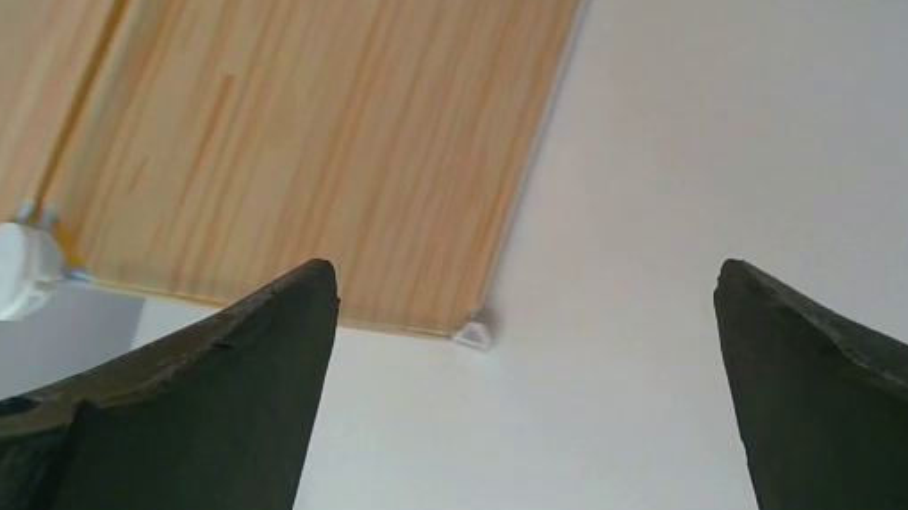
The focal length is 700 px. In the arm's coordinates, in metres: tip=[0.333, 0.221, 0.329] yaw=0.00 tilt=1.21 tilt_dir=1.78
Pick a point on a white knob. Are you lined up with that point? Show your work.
White knob: pixel (18, 261)
Going straight down, the gripper lands at: (783, 343)
Error right in the image: about -0.207 m
Error up in the image: about 0.019 m
Image right, in the arm's axes = (cos(yaw), sin(yaw)) = (cos(0.00), sin(0.00)) = (1.000, 0.000)
Image up, in the arm's axes = (-sin(yaw), cos(yaw)) = (0.000, 1.000)
Move = error right * image right + error up * image up = -0.207 * (1.000, 0.000) + 0.019 * (0.000, 1.000) = (-0.207, 0.019) m
Target = tip + move = (0.333, 0.221) + (-0.207, 0.019) = (0.126, 0.240) m
Distance to move = sqrt((-0.207)^2 + 0.019^2) = 0.208 m
Lined up (within 0.02 m)? 0.208 >= 0.02, so no
